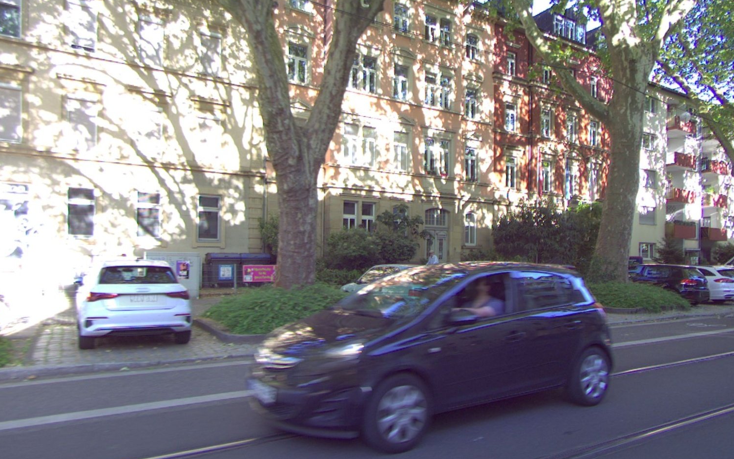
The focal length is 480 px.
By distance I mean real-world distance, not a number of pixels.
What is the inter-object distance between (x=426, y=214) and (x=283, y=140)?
17.5m

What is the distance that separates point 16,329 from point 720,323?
15.3 m

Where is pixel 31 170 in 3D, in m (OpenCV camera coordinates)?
(-12.11, -2.05, 16.91)

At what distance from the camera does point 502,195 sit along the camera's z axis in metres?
30.1

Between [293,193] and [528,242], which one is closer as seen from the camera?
[293,193]

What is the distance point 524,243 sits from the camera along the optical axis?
27073mm

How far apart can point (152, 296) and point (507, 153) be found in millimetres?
27388

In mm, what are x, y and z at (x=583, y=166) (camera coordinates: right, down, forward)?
(14859, -4120, 34098)

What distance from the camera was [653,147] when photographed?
39.6 metres

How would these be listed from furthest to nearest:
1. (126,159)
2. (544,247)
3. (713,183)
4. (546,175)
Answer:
(713,183) → (546,175) → (544,247) → (126,159)

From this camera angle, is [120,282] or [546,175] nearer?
[120,282]

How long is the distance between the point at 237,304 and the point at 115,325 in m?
2.48

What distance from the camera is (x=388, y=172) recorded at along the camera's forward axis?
2474 cm

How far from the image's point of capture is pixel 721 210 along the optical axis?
4581cm

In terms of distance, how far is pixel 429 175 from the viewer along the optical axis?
85.8 ft

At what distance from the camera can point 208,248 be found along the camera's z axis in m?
19.7

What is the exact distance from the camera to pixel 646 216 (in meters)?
39.1

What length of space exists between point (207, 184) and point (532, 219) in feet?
63.6

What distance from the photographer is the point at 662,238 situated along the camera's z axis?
3626 centimetres

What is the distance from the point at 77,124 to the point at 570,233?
2450cm

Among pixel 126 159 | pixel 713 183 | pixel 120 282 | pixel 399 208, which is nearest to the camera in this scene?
pixel 120 282

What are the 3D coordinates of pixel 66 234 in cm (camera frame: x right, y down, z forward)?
(-1121, 18, 1742)

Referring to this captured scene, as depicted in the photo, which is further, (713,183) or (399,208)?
(713,183)
